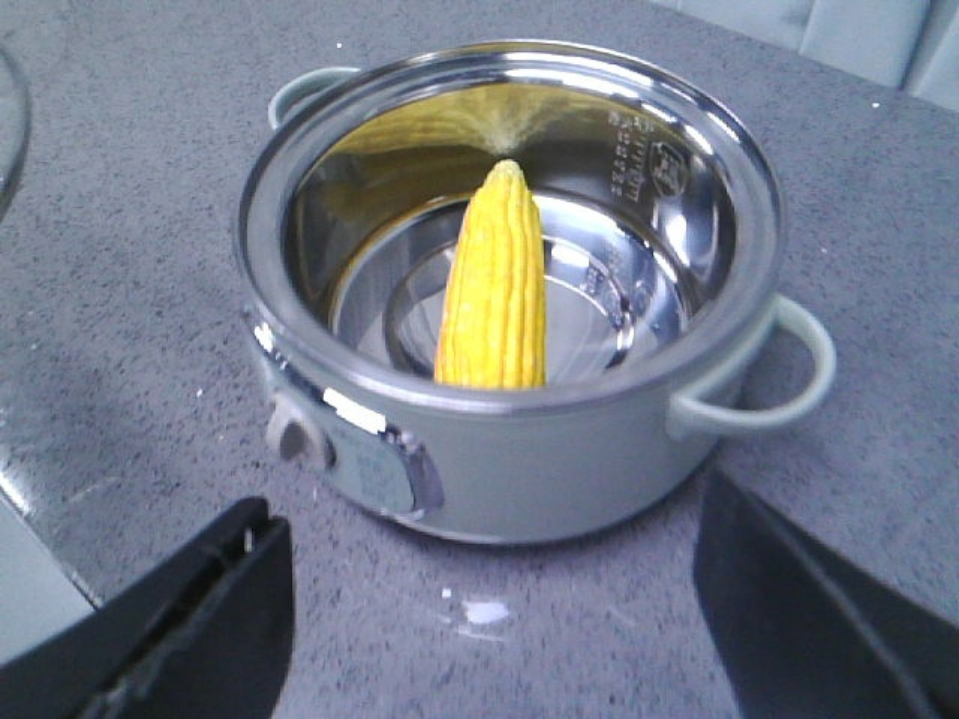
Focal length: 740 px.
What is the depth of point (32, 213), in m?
0.532
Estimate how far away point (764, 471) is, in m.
0.387
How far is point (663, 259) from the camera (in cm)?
38.4
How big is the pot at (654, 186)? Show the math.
Actual size ≈ 21.5 cm
Edges: (251, 334), (782, 249)
Size in pixels = √((782 - 251)² + (334 - 249)²) = 538 px
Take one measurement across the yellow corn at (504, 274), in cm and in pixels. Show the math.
Actual size ≈ 4.5 cm
Edges: (450, 274), (543, 274)
Size in pixels = 543 - 450 = 93 px
